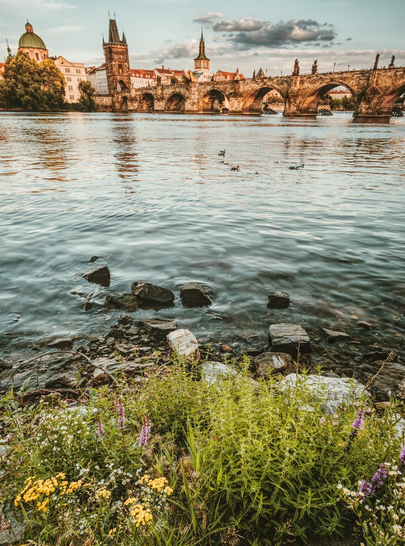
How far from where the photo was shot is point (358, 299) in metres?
5.55

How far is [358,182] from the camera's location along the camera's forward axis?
1448cm

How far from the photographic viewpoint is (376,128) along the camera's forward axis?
163ft

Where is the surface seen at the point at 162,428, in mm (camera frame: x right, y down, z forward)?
(-314, 1209, 2502)

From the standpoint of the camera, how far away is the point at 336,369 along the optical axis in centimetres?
395

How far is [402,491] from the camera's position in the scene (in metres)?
1.74

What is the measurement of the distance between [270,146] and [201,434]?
29531mm

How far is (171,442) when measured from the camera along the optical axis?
230 centimetres

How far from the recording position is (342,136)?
38.4 metres

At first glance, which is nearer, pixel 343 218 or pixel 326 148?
pixel 343 218

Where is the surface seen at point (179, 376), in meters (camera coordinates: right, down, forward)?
(-0.20, 0.90, 2.80)

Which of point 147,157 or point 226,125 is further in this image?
point 226,125

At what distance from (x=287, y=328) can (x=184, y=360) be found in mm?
1921

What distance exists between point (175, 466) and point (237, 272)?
15.1 ft

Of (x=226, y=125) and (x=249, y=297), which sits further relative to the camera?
(x=226, y=125)

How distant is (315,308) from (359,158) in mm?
20760

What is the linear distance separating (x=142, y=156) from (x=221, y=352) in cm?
2050

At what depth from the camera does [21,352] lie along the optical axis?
417 cm

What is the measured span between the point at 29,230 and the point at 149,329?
5839 mm

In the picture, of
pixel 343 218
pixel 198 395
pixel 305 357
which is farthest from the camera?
pixel 343 218

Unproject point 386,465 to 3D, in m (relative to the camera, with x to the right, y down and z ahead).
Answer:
(1.10, 1.15, 1.92)

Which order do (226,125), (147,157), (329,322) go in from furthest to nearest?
(226,125), (147,157), (329,322)

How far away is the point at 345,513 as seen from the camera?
1.92 m
